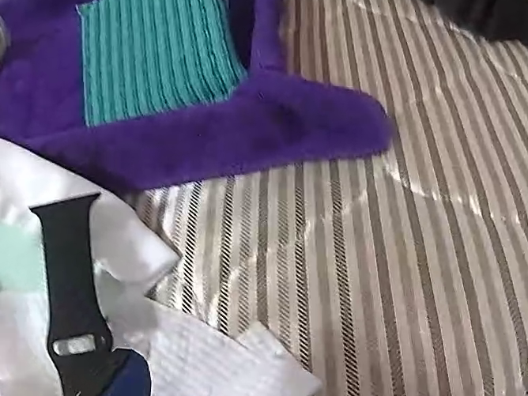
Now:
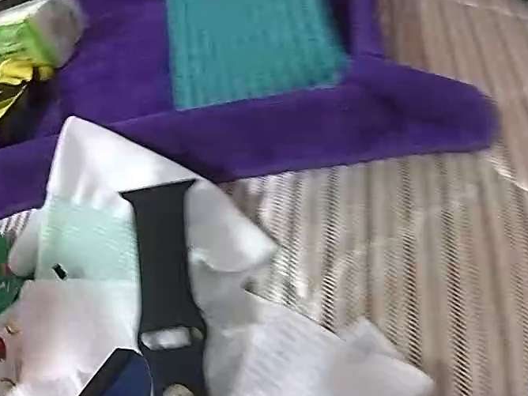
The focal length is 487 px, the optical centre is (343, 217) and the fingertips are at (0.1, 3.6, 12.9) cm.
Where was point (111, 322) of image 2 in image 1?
[26, 332]
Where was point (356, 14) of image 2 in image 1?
[258, 27]
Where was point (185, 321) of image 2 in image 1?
[91, 328]
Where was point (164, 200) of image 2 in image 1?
[71, 214]
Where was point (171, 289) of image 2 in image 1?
[78, 299]
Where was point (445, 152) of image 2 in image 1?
[339, 159]
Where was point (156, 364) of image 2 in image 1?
[65, 369]
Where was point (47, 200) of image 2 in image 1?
out of view
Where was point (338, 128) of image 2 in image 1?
[235, 139]
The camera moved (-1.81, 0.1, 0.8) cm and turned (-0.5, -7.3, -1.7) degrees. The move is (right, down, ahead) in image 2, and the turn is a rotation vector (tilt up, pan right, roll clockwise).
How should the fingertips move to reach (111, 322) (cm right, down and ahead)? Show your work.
Match in image 1: (26, 332)
Lens distortion: too large to triangulate
Depth by eye ≈ 16.0 cm
Right of the camera ≈ -8.4 cm
Down from the camera ≈ 3.8 cm
Offset = (right, down, depth) − fingertips = (-8.4, 3.8, 16.0) − (0.1, 3.6, 12.9) = (-8.5, 0.2, 3.1) cm
If I closed now, would that point be between the fingertips? no
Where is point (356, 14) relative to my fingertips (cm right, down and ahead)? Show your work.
Match in image 1: (258, 27)
Lens distortion: too large to triangulate
Depth by eye ≈ 23.0 cm
Right of the camera ≈ 0.6 cm
Down from the camera ≈ -10.2 cm
Offset = (right, down, depth) − fingertips = (0.6, -10.2, 23.0) − (0.1, 3.6, 12.9) = (0.5, -13.8, 10.1) cm
If I closed now, would that point be between the fingertips? no
